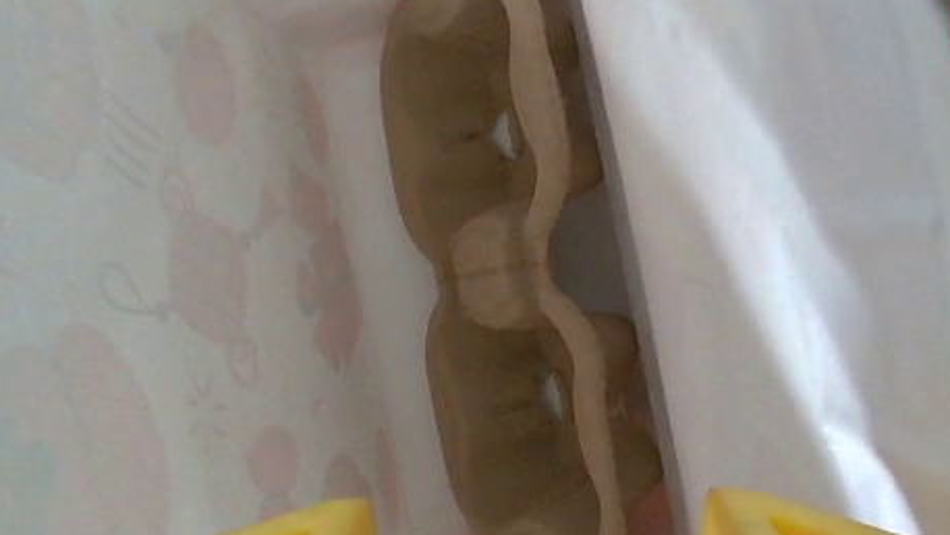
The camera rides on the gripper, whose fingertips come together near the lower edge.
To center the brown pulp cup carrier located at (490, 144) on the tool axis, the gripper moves 0.017 m to the left and 0.040 m down.
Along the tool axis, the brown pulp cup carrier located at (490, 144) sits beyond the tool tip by 0.247 m.
